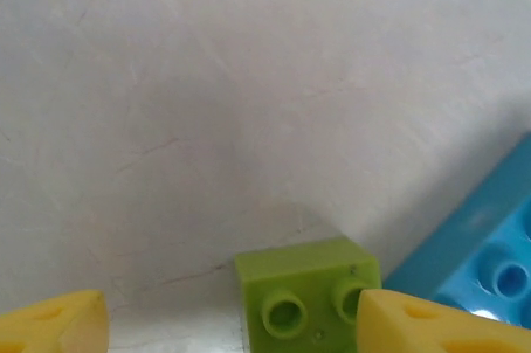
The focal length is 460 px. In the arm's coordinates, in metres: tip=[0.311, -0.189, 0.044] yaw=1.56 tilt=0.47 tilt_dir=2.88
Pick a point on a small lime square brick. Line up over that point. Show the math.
Small lime square brick: at (305, 337)
Going straight down, the gripper lands at: (218, 277)
Gap right in the picture: about 0.017 m
Gap up in the picture: about -0.008 m
Picture right, in the arm's axes = (cos(yaw), sin(yaw)) = (cos(1.56), sin(1.56)) = (0.011, 1.000)
Picture up, in the arm's axes = (-sin(yaw), cos(yaw)) = (-1.000, 0.011)
Move = gap right * picture right + gap up * picture up = 0.017 * (0.011, 1.000) + (-0.008) * (-1.000, 0.011) = (0.008, 0.017) m
Target = tip + move = (0.311, -0.189) + (0.008, 0.017) = (0.319, -0.172) m
Length of the move = sqrt(0.008^2 + 0.017^2) = 0.019 m
Lined up before the move (within 0.02 m)? 0.019 < 0.02, so yes
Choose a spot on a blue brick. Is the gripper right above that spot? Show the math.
Blue brick: at (526, 250)
Going straight down, the gripper lands at: (218, 277)
Gap right in the picture: about 0.070 m
Gap up in the picture: about 0.010 m
Picture right, in the arm's axes = (cos(yaw), sin(yaw)) = (cos(1.56), sin(1.56)) = (0.011, 1.000)
Picture up, in the arm's axes = (-sin(yaw), cos(yaw)) = (-1.000, 0.011)
Move = gap right * picture right + gap up * picture up = 0.070 * (0.011, 1.000) + 0.010 * (-1.000, 0.011) = (-0.009, 0.070) m
Target = tip + move = (0.311, -0.189) + (-0.009, 0.070) = (0.302, -0.119) m
Length of the move = sqrt((-0.009)^2 + 0.070^2) = 0.071 m
Lined up (within 0.02 m)? 0.071 >= 0.02, so no
